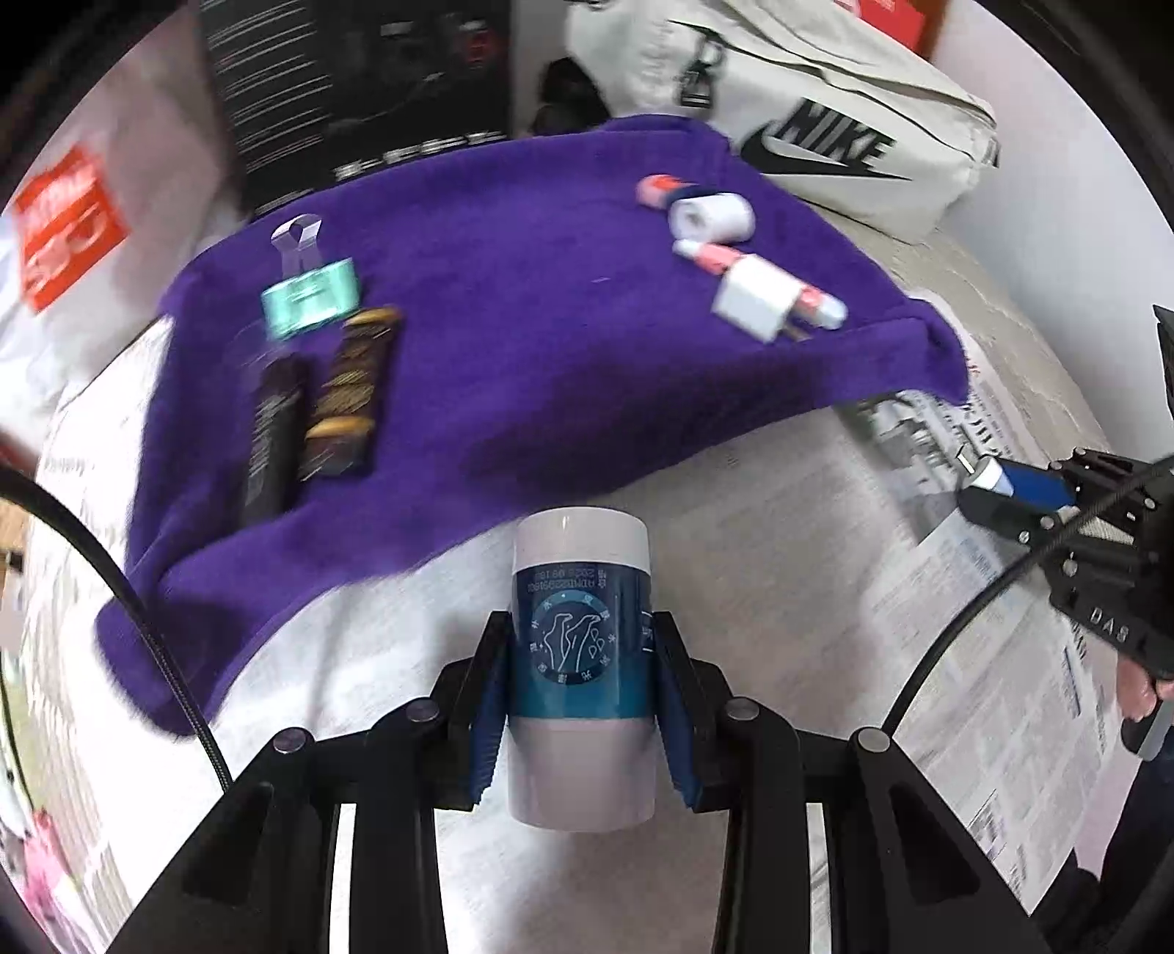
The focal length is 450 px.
Suppose a toss meant for the blue label @ column 580, row 660 hit the green binder clip @ column 315, row 293 instead. Did it go wide to the right or left of the target, as seen by the camera? left
Sorting items by how far they are from the camera, closest first, does the green binder clip @ column 315, row 293 come after the blue label @ column 580, row 660? yes
Which wording, closer to or farther from, turns 'the green binder clip @ column 315, row 293 is ___ the lens than the blue label @ column 580, row 660' into a correct statement? farther from
Which side of the frame, left or right, holds the green binder clip @ column 315, row 293? left
